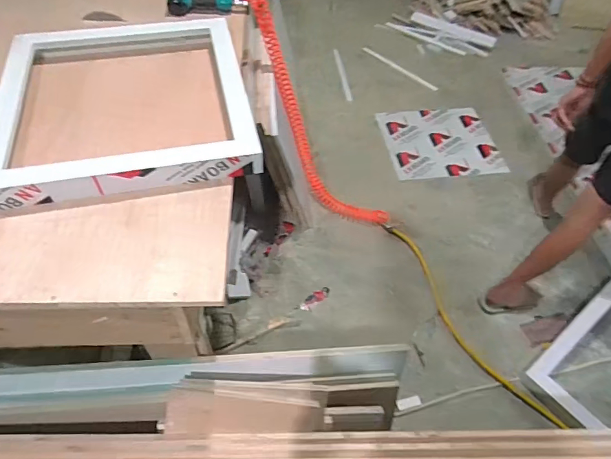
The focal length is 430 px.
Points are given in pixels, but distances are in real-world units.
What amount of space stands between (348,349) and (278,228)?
80.1 centimetres

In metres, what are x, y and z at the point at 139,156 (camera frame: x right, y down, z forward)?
(-0.340, -0.150, 0.853)

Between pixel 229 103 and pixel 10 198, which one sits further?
pixel 229 103

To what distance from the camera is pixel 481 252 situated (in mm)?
1813

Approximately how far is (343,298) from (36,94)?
3.914ft

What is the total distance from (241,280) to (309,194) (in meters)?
0.541

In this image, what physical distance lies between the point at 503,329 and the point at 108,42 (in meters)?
1.610

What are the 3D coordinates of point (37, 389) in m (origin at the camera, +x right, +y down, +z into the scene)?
(-0.626, 0.373, 0.980)

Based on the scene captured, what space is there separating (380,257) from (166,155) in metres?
1.159

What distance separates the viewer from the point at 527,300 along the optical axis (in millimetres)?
1649

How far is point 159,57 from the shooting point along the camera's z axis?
1140 millimetres

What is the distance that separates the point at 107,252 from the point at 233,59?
57.7cm

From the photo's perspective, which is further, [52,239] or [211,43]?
[211,43]

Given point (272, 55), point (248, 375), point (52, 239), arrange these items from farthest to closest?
point (272, 55), point (248, 375), point (52, 239)

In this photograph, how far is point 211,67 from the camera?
110.3cm

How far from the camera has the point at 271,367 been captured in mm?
1044

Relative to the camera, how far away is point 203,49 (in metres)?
1.146

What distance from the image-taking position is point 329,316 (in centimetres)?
161.5

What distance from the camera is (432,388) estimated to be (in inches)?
57.62

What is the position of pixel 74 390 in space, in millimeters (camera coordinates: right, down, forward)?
(-542, 375, 985)

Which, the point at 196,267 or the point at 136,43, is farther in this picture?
the point at 136,43

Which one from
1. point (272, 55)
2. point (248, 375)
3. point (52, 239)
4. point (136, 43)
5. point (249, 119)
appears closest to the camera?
point (52, 239)

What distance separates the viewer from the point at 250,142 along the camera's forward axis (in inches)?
35.30
